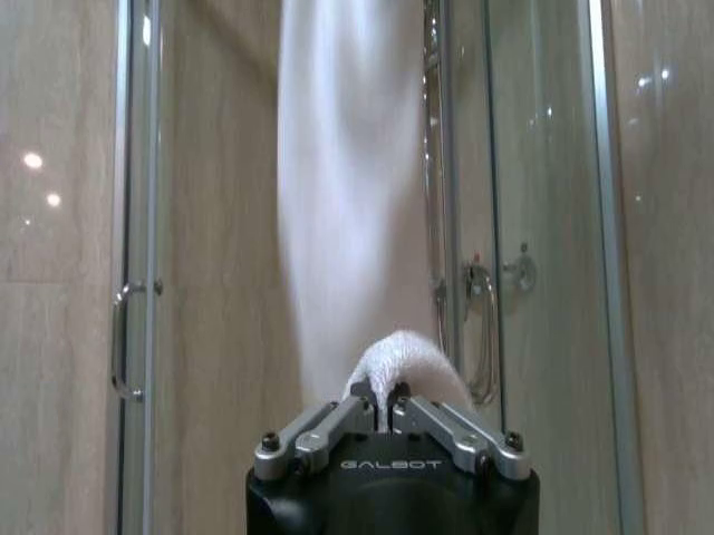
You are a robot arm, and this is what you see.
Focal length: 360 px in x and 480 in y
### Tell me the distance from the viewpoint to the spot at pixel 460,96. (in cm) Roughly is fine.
The depth is 117 centimetres.

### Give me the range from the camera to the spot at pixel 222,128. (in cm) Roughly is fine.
Roughly 122 centimetres.

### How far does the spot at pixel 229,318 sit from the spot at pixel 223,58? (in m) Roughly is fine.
About 0.66 metres.

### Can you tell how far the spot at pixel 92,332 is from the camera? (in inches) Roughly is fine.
The spot at pixel 92,332 sits about 38 inches away.

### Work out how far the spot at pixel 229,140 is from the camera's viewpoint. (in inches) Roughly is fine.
About 48 inches from the camera.

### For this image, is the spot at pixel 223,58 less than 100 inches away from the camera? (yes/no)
yes

